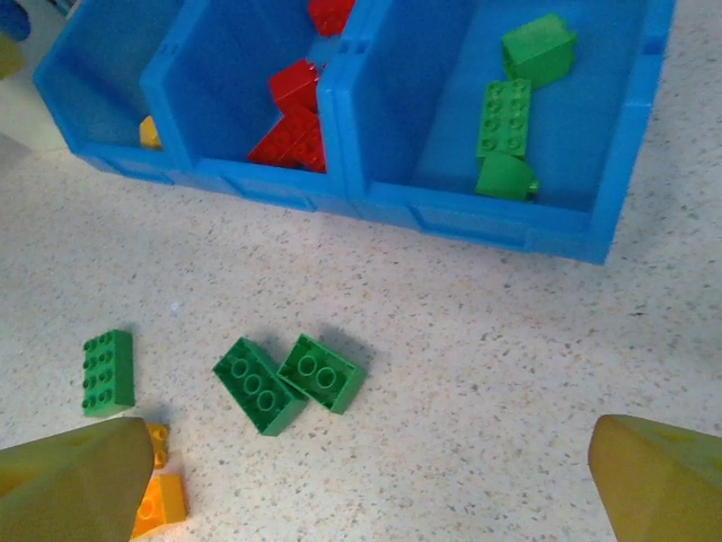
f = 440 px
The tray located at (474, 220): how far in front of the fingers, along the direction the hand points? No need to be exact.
17 centimetres
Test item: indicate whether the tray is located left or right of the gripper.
Right
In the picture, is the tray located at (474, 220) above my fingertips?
Yes
